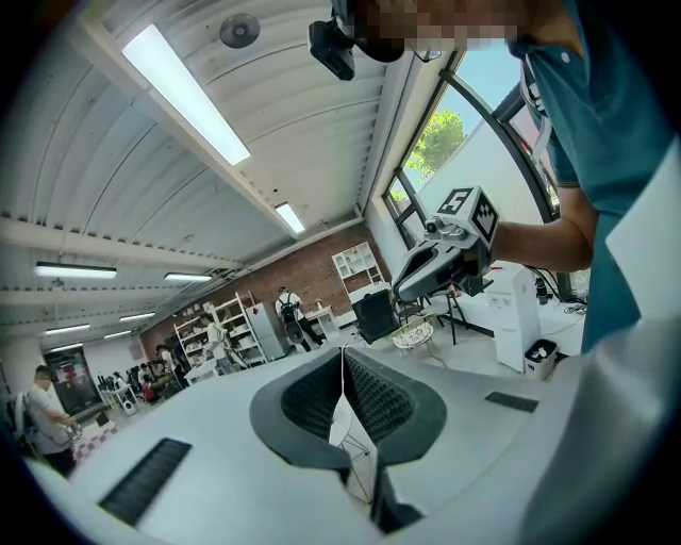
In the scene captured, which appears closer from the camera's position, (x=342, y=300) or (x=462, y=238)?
(x=462, y=238)

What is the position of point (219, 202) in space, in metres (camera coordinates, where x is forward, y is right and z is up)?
(2.148, -1.965, 1.083)

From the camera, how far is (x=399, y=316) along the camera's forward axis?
9.129 feet

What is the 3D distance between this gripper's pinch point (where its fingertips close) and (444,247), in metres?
0.196

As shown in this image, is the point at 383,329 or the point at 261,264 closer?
the point at 383,329

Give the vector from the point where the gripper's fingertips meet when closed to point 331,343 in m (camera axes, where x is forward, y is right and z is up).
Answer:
(4.062, -0.247, -2.000)

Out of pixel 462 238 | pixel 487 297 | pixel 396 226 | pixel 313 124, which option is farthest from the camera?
pixel 396 226

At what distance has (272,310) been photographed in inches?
193.35

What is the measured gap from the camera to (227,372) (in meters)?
2.924

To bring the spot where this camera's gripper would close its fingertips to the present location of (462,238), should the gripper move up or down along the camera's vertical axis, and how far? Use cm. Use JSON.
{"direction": "up", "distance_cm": 9.5}

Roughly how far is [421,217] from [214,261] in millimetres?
5201

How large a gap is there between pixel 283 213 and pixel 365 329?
2422mm

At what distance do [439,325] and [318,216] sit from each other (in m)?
4.056

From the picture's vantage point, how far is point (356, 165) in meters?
2.872

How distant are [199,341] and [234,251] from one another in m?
3.965

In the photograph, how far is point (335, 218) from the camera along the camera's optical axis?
5148 millimetres

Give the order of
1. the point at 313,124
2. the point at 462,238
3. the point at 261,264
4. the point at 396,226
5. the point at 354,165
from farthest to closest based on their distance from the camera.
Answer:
the point at 261,264 > the point at 396,226 > the point at 354,165 > the point at 313,124 > the point at 462,238

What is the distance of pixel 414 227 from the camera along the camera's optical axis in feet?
11.244

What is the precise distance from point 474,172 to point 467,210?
2214 mm

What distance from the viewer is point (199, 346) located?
169.89 inches

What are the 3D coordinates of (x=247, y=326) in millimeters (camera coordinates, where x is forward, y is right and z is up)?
(4307, -2806, -1740)

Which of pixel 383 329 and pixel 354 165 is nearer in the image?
pixel 383 329

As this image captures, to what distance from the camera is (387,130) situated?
6.105 ft

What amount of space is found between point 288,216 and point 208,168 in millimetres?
1613

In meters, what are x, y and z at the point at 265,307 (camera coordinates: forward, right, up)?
(4.460, -2.226, -1.141)

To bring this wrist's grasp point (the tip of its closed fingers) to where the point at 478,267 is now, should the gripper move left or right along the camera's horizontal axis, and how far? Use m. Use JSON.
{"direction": "right", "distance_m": 0.190}

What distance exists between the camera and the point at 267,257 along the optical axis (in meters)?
4.804
